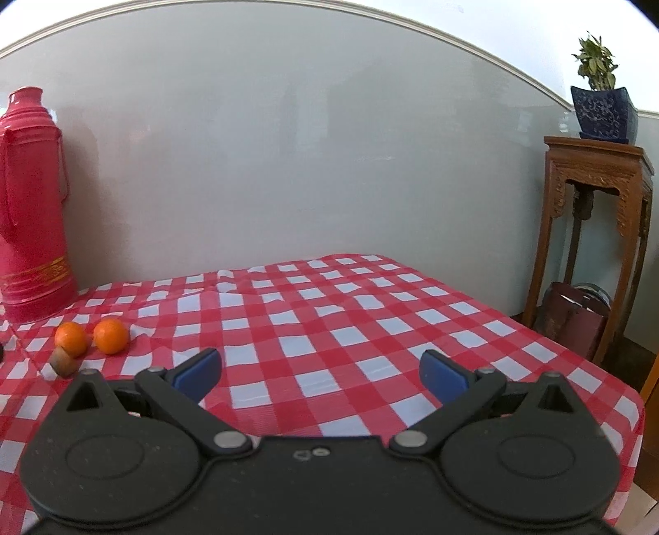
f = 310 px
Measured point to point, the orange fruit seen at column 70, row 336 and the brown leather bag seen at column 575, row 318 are 39 inches apart.
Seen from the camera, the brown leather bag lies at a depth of 23 inches.
